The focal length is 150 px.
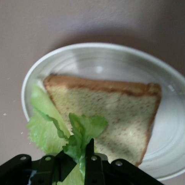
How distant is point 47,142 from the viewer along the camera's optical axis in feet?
0.472

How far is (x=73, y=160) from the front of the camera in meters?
0.132

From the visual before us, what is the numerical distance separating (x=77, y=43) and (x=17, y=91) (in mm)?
133

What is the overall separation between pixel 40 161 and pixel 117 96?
0.282 feet

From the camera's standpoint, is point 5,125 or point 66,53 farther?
point 5,125

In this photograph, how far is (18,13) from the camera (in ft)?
0.487

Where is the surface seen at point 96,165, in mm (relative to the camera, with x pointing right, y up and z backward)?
(3, -52, -105)

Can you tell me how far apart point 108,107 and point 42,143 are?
0.245 ft

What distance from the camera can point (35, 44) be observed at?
16.4cm

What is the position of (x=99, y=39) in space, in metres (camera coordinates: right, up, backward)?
(0.006, 0.049, -0.138)

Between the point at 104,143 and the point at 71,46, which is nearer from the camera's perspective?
the point at 71,46

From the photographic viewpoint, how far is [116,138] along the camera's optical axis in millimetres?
175

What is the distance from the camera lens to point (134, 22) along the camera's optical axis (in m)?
0.121

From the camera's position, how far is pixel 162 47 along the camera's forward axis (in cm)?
12.5

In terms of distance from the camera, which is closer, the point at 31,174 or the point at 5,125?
the point at 31,174

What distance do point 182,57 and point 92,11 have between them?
0.085 meters

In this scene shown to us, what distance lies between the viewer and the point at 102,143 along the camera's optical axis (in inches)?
7.07

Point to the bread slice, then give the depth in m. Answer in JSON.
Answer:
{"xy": [110, 115], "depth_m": 0.160}
